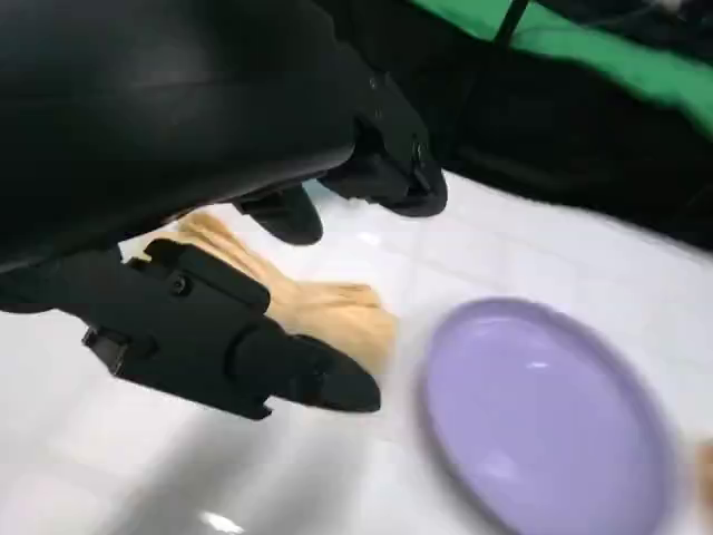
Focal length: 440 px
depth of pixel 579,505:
30 cm
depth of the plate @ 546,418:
34 cm
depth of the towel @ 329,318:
36 cm
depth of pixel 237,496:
25 cm
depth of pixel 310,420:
30 cm
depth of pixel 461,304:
38 cm
